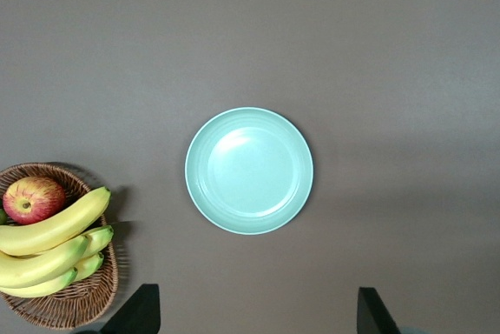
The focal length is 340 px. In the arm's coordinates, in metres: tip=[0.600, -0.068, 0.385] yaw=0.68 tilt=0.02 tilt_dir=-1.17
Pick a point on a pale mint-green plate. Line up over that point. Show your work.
Pale mint-green plate: at (247, 161)
Going straight down, the gripper lands at: (275, 191)
Gap right in the picture ≈ -0.044 m
Gap up in the picture ≈ 0.050 m
Picture right, in the arm's axes = (cos(yaw), sin(yaw)) = (cos(0.68), sin(0.68)) = (0.778, 0.629)
Picture up, in the arm's axes = (-sin(yaw), cos(yaw)) = (-0.629, 0.778)
Move = gap right × picture right + gap up × picture up = -0.044 × (0.778, 0.629) + 0.050 × (-0.629, 0.778) = (-0.066, 0.011) m
Goal = tip + move = (0.600, -0.068) + (-0.066, 0.011) = (0.534, -0.057) m
Distance to move = √((-0.066)² + 0.011²) = 0.067 m
Lined up to begin with (within 0.02 m)? 0.067 ≥ 0.02, so no
